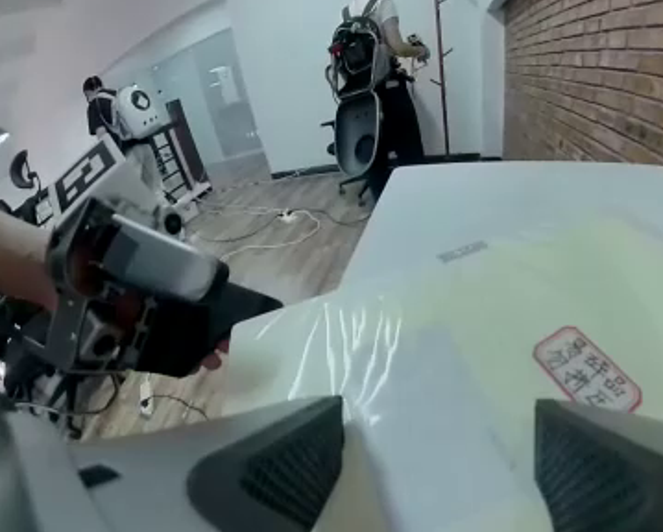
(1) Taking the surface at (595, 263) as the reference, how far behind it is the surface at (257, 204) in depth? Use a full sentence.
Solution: Measured from the camera, the surface at (257, 204) sits behind the surface at (595, 263) by 2.63m.
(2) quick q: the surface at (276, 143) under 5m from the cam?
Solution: Yep.
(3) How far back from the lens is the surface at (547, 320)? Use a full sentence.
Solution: Relative to the camera, the surface at (547, 320) sits at a depth of 0.12m.
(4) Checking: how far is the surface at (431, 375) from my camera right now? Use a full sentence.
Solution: The camera depth at the surface at (431, 375) is 0.13m.
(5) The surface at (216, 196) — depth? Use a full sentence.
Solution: The image puts the surface at (216, 196) at a depth of 3.42m.
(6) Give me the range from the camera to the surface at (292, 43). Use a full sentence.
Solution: The camera depth at the surface at (292, 43) is 2.40m.
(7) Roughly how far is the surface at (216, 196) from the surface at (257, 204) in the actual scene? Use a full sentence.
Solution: The segment joining the surface at (216, 196) and the surface at (257, 204) has a length of 0.96m.
